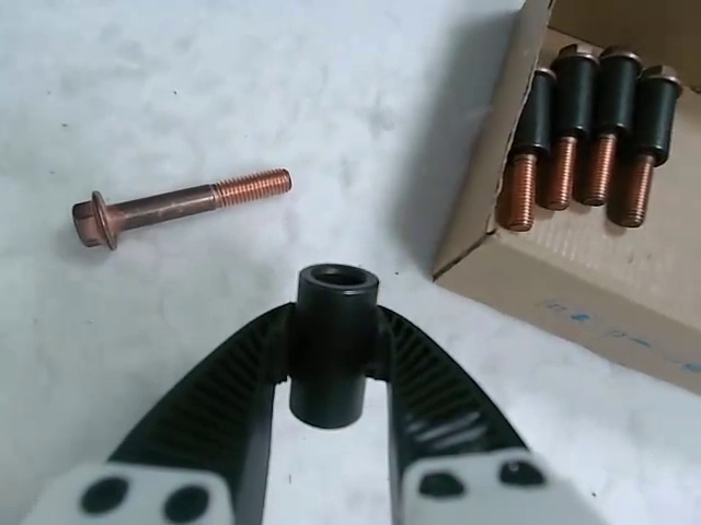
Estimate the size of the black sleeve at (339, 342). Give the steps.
Physical size ≈ 4.2 cm
Opposite edges: (336, 428), (342, 265)
Apparent size = √((342 − 336)² + (428 − 265)²) = 163 px
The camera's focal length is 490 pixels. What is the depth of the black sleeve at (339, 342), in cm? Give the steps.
Depth = focal length × physical size / apparent size = 490 × 4.2 / 163 = 12.6 cm
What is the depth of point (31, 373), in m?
0.161
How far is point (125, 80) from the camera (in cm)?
20.7
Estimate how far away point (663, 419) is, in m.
0.185
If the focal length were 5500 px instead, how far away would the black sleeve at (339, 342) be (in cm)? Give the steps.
Depth = focal length × physical size / apparent size = 5500 × 4.2 / 163 = 141.7 cm
